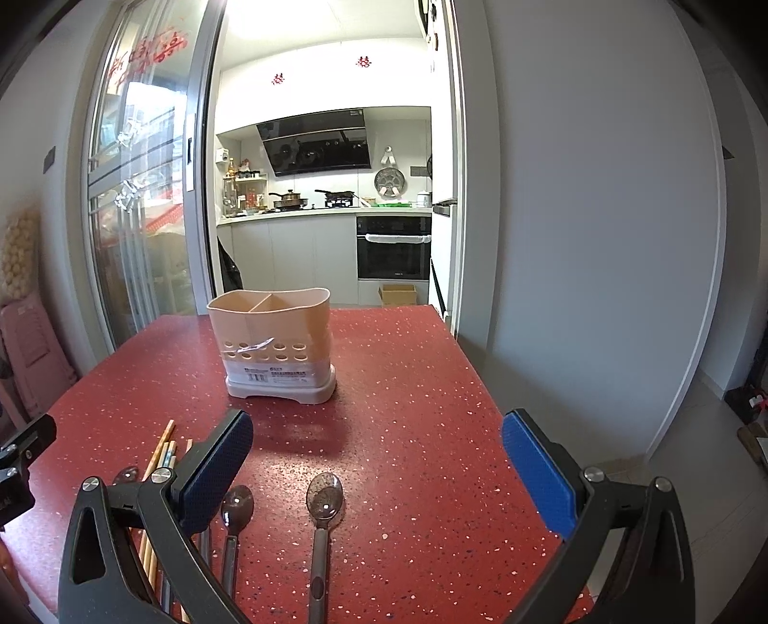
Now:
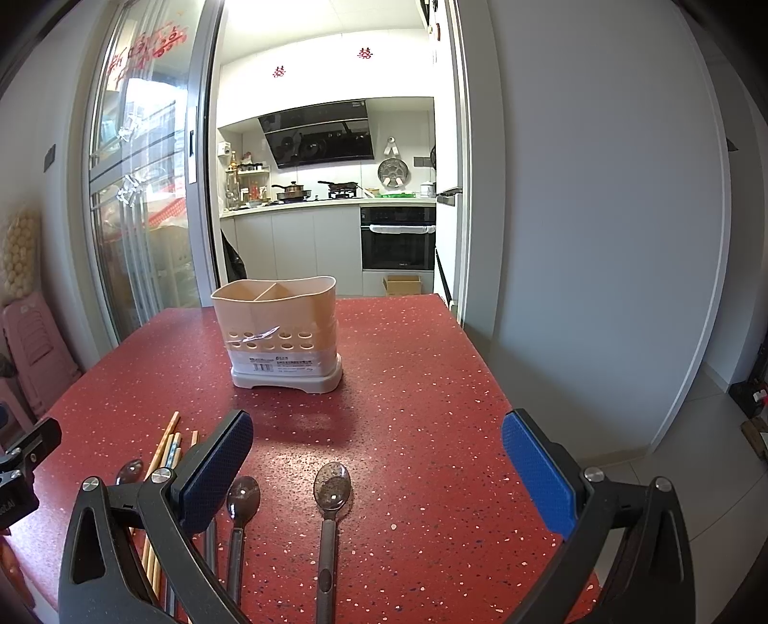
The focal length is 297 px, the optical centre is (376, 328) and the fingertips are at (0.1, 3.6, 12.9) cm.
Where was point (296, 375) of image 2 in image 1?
[290, 386]
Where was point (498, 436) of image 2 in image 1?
[492, 444]
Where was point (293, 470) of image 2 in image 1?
[286, 480]
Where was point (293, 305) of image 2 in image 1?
[287, 316]
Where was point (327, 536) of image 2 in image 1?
[320, 544]
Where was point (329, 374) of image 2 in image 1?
[322, 385]
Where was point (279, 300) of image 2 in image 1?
[274, 311]
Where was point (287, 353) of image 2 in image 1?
[281, 364]
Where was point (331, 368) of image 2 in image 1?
[325, 380]
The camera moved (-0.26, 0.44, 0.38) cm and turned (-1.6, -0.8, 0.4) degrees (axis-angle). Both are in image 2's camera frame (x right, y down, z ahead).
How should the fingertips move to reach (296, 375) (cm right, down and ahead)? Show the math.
In image 1: (290, 386)
Lens distortion: small
Without the rotation = (290, 386) rotated by (1.6, 0.8, -0.4) degrees = (295, 378)
Shift in y = 378 - 375 = 3 px, too small to triangulate
Depth ≈ 35.6 cm
Right of the camera ≈ -10.0 cm
Down from the camera ≈ 5.9 cm
From the fingertips = (right, down, depth) - fingertips = (-10.0, 5.9, 35.6) - (0.1, 3.6, 12.9) = (-10.1, 2.3, 22.7) cm
If I closed now, would that point be between the fingertips? no
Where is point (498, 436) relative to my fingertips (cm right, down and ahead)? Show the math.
In image 1: (492, 444)
Lens distortion: too large to triangulate
Depth ≈ 27.9 cm
Right of the camera ≈ 12.9 cm
Down from the camera ≈ 11.5 cm
From the fingertips = (right, down, depth) - fingertips = (12.9, 11.5, 27.9) - (0.1, 3.6, 12.9) = (12.8, 7.9, 15.0) cm
If I closed now, would that point be between the fingertips? no
